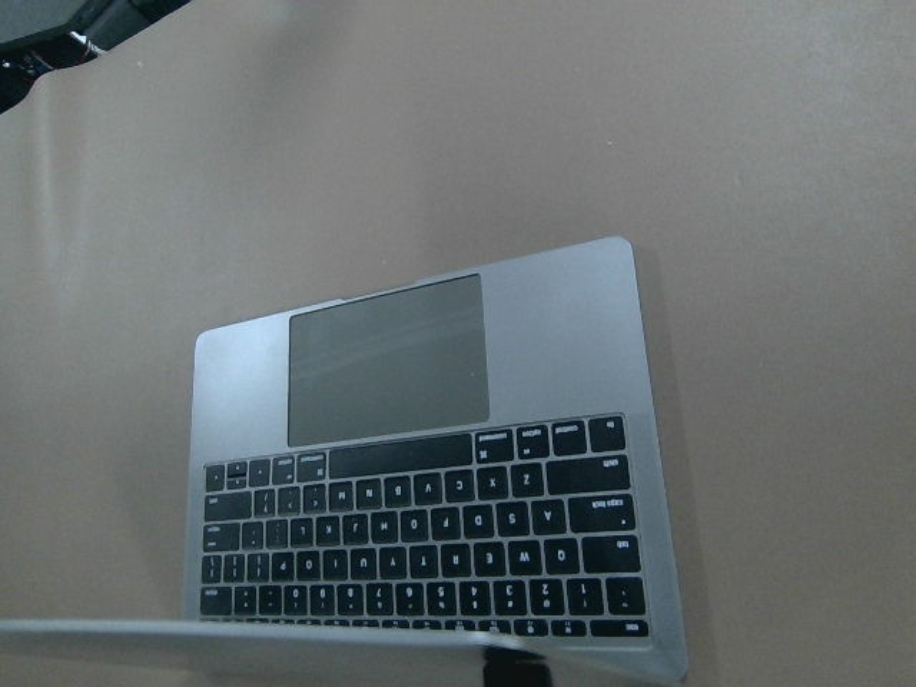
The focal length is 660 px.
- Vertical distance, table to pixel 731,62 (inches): 0.0
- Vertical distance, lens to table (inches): 13.1
